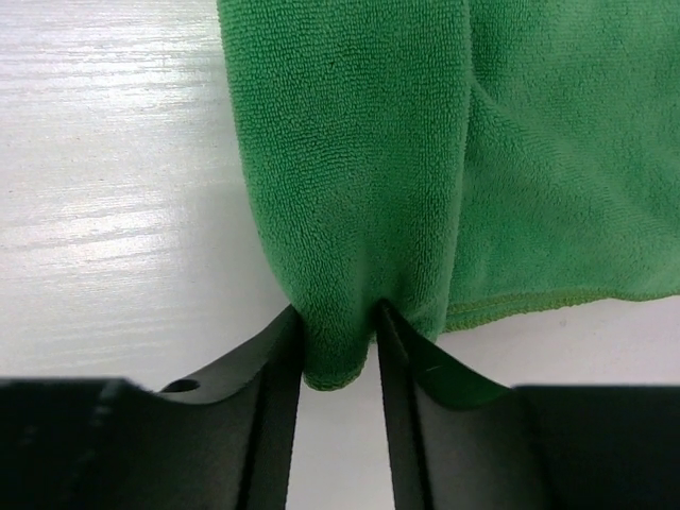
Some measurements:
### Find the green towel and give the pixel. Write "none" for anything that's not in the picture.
[361, 159]

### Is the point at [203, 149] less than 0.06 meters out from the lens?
No

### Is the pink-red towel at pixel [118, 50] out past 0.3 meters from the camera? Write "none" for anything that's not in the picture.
none

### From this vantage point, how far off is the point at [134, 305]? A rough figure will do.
0.14 meters

